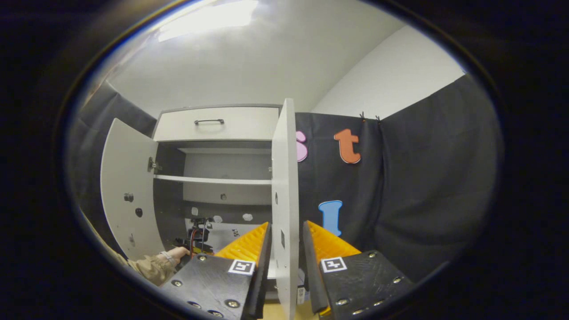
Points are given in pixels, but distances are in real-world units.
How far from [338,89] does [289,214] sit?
6.905 feet

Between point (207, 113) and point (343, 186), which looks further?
point (343, 186)

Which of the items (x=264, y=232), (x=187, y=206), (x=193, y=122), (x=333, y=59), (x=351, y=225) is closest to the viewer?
(x=264, y=232)

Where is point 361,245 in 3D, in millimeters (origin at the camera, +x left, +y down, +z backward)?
(-528, 643, -729)

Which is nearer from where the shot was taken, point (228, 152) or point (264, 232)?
point (264, 232)

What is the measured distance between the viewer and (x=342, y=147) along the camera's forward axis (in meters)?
0.855

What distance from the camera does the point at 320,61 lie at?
128.7cm

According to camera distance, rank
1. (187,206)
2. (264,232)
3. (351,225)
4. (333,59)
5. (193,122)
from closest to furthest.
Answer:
(264,232) < (193,122) < (187,206) < (351,225) < (333,59)

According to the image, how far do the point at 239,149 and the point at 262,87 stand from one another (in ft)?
5.543

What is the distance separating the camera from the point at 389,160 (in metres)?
0.793

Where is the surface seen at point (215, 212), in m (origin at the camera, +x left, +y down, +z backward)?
(0.361, 0.285, -0.636)

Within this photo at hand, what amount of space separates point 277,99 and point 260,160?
1821mm

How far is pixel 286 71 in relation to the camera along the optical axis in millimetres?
1483

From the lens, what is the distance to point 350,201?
78.1 centimetres

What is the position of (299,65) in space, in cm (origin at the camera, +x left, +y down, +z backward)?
(-17.6, -138.4, -137.7)

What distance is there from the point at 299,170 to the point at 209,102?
6.852 feet

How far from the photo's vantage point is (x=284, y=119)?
23.9 cm

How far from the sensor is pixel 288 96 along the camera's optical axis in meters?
2.057

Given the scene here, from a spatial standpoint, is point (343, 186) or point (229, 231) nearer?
point (229, 231)

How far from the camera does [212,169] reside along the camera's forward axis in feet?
2.205

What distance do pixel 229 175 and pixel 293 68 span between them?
1.664m

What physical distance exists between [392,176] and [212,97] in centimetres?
247.3

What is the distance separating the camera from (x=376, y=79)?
1.020 metres
